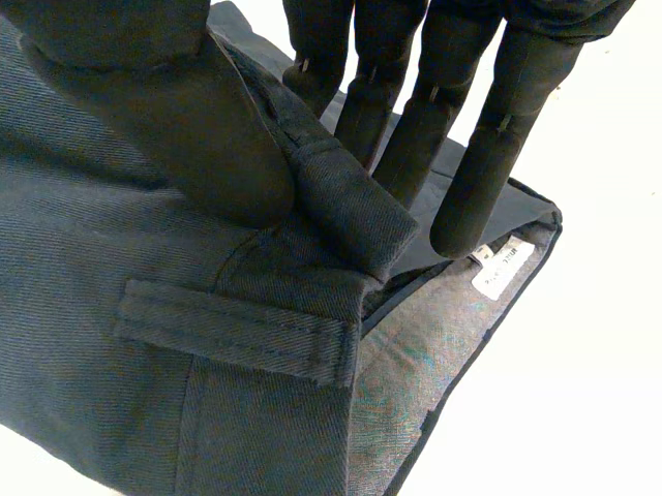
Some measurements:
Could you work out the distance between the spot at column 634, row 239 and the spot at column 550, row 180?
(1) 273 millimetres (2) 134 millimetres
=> 2
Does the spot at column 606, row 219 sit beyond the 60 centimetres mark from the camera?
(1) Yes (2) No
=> 2
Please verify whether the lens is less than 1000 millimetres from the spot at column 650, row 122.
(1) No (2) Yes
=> 2
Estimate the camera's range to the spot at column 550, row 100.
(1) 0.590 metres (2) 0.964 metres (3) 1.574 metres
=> 1
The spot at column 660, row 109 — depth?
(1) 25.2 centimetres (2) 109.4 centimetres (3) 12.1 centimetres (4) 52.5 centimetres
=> 4
